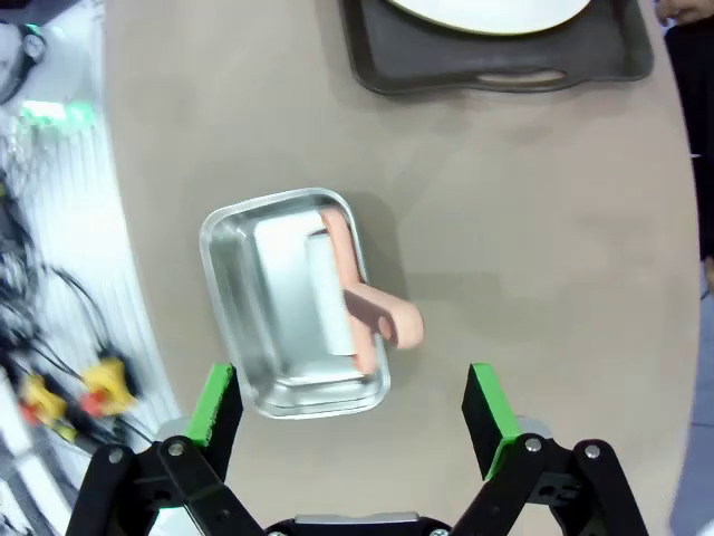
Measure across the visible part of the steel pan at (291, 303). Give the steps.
True size ≈ 18.9 cm
Opposite edges: (268, 196), (319, 416)
Size in pixels = √((319 - 268)² + (416 - 196)²) = 226 px
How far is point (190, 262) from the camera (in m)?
0.382
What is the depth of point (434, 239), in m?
0.352
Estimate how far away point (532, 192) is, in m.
0.334
